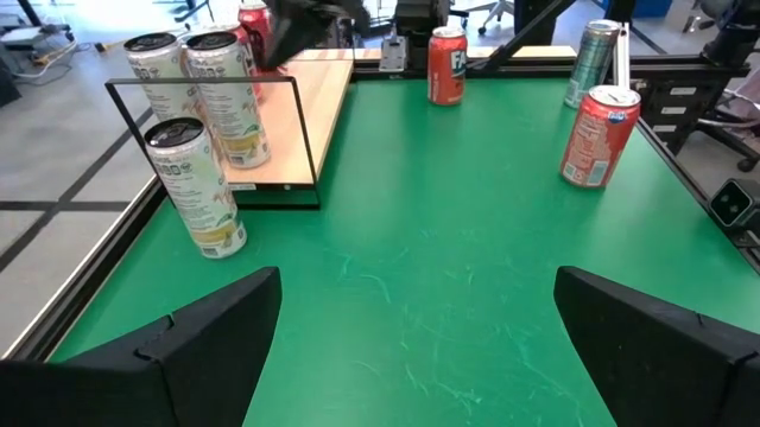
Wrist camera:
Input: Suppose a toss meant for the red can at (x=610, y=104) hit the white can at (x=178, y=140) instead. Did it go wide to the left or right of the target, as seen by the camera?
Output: left
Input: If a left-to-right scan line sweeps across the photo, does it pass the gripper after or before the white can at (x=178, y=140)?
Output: after
